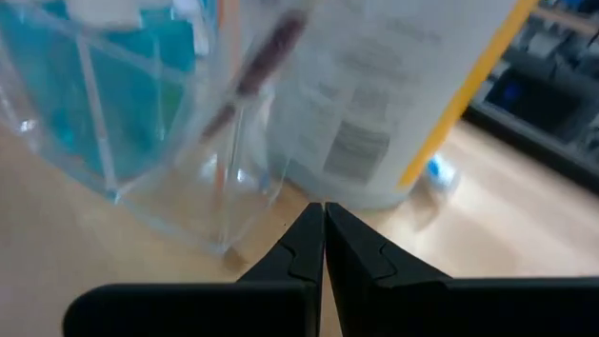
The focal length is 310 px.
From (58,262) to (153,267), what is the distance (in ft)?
0.118

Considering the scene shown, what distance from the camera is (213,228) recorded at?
0.152 metres

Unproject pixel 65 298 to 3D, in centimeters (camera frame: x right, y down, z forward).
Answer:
(-8.7, 4.8, 11.4)

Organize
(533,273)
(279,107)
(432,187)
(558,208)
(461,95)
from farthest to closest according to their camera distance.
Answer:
(558,208)
(432,187)
(533,273)
(279,107)
(461,95)

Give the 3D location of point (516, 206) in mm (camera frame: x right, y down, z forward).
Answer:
(164, 28, 232)

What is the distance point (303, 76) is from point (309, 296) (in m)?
0.122

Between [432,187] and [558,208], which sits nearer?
[432,187]

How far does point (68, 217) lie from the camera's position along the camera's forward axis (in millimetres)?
138

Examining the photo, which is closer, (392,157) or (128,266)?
(128,266)

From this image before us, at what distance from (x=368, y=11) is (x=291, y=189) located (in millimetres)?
105

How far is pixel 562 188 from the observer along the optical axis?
26.8 cm

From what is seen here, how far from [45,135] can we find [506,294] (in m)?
0.215

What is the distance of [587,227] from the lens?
0.767ft

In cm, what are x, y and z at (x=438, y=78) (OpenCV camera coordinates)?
(5.7, -3.7, 12.7)

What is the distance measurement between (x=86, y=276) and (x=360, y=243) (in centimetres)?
11.2

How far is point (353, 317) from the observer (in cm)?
7.5

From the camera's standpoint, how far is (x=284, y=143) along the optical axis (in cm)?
17.4

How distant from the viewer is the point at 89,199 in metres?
0.148

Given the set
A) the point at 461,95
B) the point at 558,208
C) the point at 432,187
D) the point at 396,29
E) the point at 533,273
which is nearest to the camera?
the point at 396,29

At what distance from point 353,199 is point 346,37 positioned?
89 mm

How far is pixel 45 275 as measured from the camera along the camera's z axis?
118 millimetres

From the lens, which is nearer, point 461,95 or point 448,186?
point 461,95

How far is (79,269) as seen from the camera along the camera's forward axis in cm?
12.3
